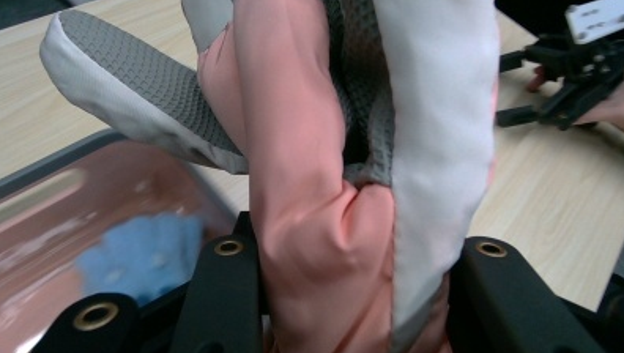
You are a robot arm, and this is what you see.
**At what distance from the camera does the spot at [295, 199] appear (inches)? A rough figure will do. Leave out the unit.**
3

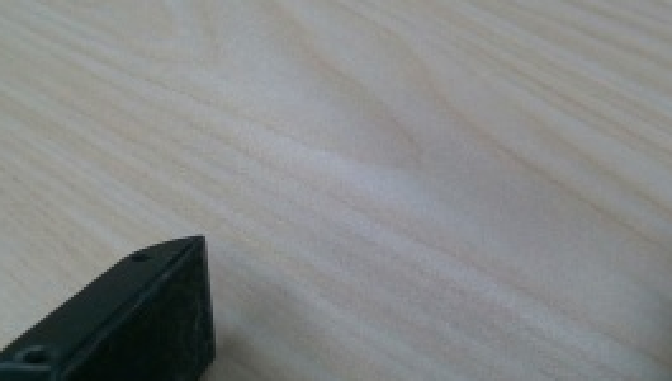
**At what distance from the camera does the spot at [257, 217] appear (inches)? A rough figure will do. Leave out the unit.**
5

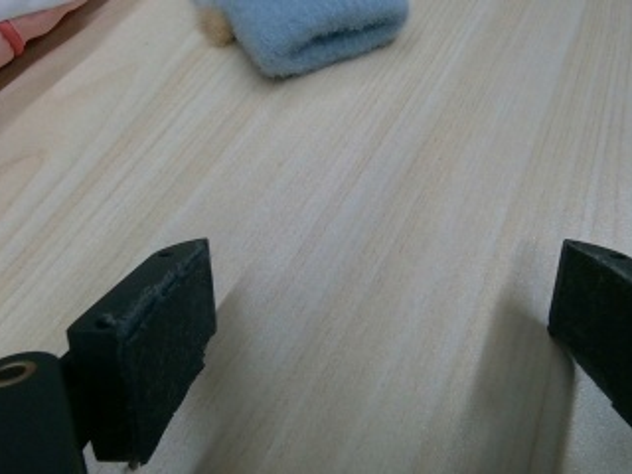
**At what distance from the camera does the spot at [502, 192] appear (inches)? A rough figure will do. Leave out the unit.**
5

